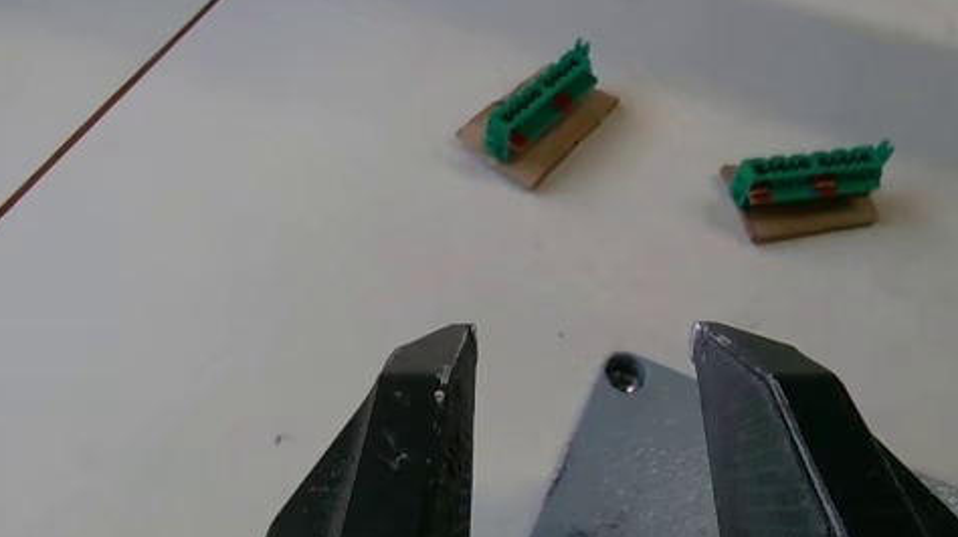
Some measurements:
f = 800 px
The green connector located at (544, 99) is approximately 0.015m in width.
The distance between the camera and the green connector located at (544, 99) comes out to 0.235m.
